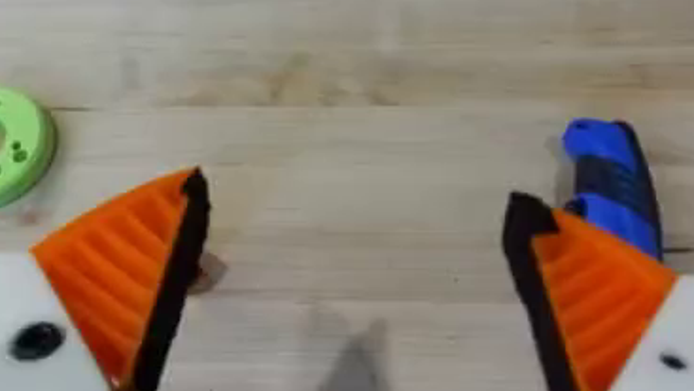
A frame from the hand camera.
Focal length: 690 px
Range to the spot at pixel (664,125)? Answer in a sentence. Answer: The depth is 45.6 centimeters.
From the camera, how far is the spot at pixel (326,199)? Tell me briefly. Answer: About 45.3 centimeters from the camera.
Please determine whether the spot at pixel (399,303) is closer to the camera than the spot at pixel (171,25). True or false? Answer: true
Tell me the distance from the viewpoint to the blue screwdriver near (607,180). Answer in a sentence. Answer: Its depth is about 40.6 centimeters.
Between the blue screwdriver near (607,180) and the spot at pixel (498,152), how far is it? Tell me briefly. Answer: Looks like 7.6 centimeters.
What's the z-distance of the spot at pixel (498,152) from the camera? Tell me briefly. Answer: Close to 45.7 centimeters.
